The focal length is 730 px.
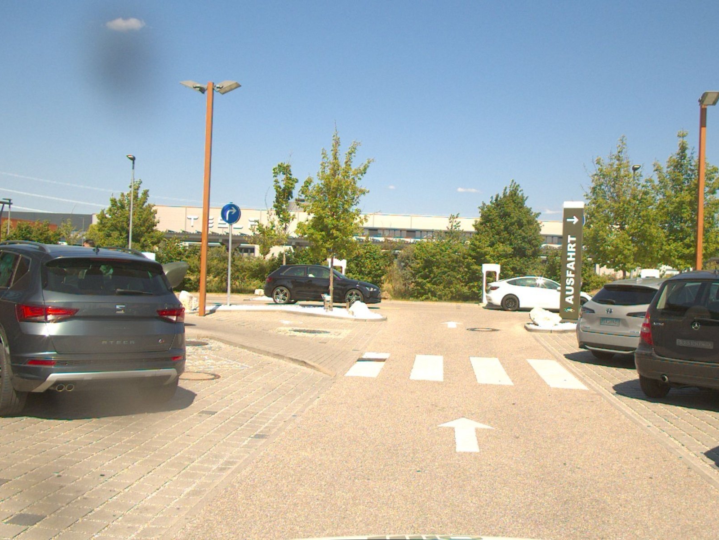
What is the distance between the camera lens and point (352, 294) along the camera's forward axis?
25.5 m

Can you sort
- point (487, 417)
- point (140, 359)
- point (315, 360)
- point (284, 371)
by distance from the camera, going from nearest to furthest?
point (140, 359)
point (487, 417)
point (284, 371)
point (315, 360)

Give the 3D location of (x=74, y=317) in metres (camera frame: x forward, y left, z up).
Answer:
(6.82, 2.63, -0.41)

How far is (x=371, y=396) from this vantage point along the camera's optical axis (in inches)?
351

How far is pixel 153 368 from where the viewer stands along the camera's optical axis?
7.23m

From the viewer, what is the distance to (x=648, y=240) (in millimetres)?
19541

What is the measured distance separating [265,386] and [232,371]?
1214mm

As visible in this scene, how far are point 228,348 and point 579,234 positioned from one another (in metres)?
10.1

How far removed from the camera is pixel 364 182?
21615 mm

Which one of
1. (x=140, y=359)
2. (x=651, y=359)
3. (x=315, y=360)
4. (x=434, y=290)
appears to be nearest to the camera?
(x=140, y=359)

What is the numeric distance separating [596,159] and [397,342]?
8.84m

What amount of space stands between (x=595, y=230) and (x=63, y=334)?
52.6ft

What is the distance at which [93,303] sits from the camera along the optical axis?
6936 mm

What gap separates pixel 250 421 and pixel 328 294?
1491cm

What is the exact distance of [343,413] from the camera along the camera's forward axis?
7.80 m

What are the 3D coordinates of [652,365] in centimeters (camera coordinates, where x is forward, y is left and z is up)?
(866, -354, -110)

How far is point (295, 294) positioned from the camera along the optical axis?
25.7 meters

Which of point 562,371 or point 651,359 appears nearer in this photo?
point 651,359

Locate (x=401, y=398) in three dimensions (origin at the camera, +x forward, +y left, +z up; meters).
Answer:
(8.86, -0.52, -1.49)

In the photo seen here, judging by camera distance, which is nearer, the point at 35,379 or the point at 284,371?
the point at 35,379

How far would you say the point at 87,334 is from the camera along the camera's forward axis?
6.87 m

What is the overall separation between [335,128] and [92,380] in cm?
1571

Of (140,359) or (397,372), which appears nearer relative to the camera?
(140,359)
